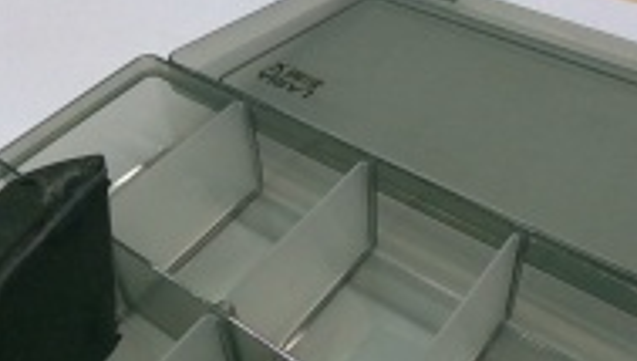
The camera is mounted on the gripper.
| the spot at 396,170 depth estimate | 21 centimetres. |
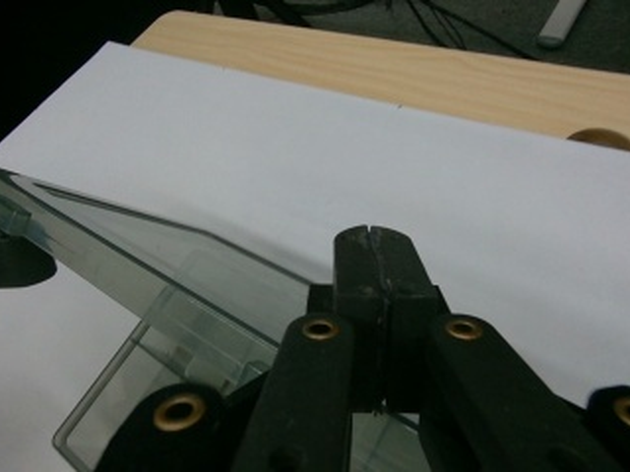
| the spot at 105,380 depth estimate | 25 centimetres. |
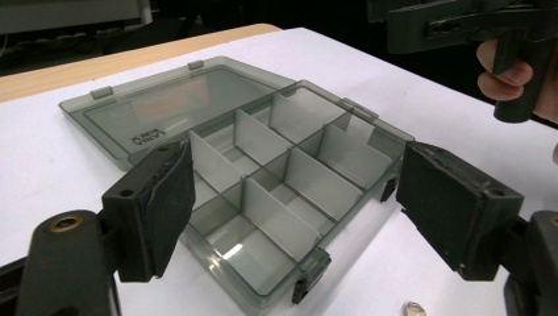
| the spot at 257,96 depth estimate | 34 centimetres. |
